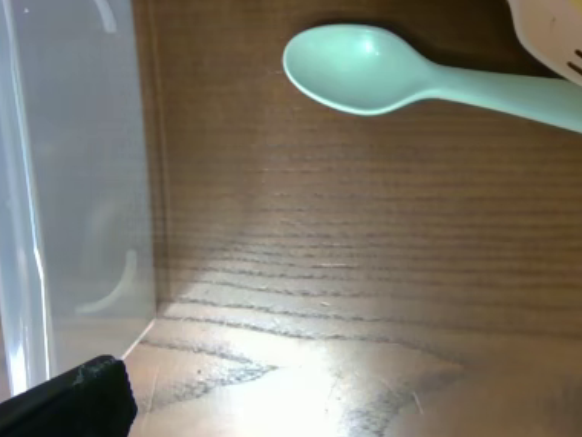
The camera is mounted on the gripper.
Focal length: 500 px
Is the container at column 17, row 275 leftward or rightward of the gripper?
Hmm, left.
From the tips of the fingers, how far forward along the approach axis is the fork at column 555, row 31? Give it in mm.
Around 132 mm to go.
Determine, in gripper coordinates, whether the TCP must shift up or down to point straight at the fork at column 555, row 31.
It's up.
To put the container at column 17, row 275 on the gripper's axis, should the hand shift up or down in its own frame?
You'd move down.
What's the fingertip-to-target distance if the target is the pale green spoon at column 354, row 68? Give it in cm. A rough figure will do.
13 cm away.
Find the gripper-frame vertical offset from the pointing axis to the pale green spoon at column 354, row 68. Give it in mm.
It's 46 mm up.
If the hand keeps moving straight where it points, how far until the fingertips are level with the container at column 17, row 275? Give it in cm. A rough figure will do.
Looks like 12 cm.
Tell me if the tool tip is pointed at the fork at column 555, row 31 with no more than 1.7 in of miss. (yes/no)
No.
